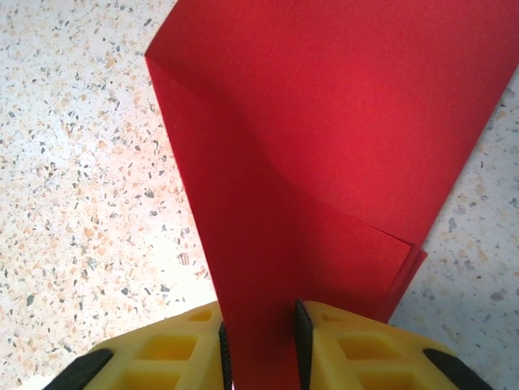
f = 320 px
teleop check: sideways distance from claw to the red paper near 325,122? Should be 0.8 inches to the right.
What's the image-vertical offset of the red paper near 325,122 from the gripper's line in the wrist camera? Moving 1.8 inches up aligns it.
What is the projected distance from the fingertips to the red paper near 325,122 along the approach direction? 1.7 inches.
